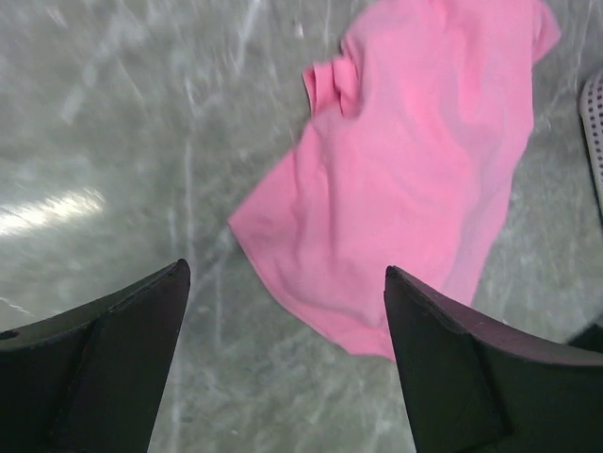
### depth from camera for the spot at (x=582, y=212)
Answer in a sentence.
The camera is separated from the spot at (x=582, y=212) by 19.9 in.

### Please report the distance between the lens and the spot at (x=191, y=214). Answer in a sentence.
The depth at the spot at (x=191, y=214) is 10.6 in.

### Please tell me whether the spot at (x=53, y=427) or the spot at (x=238, y=92) is farther from the camera. Answer in a sentence.
Between the spot at (x=53, y=427) and the spot at (x=238, y=92), the more distant from the lens is the spot at (x=238, y=92).

### Please tell me whether the spot at (x=470, y=200) or the spot at (x=115, y=228) is farther from the camera. Answer in a sentence.
Of the spot at (x=470, y=200) and the spot at (x=115, y=228), the one farther from the camera is the spot at (x=470, y=200).

### In this picture, how far from the camera is the spot at (x=191, y=107)? Answer in a sentence.
From the viewpoint of this photo, the spot at (x=191, y=107) is 10.7 in away.

### Not the pixel distance, the real one: how far is the spot at (x=53, y=427) from the spot at (x=115, y=228)? Answer in a sentence.
Measured in 3D, the distance from the spot at (x=53, y=427) to the spot at (x=115, y=228) is 7.7 in.

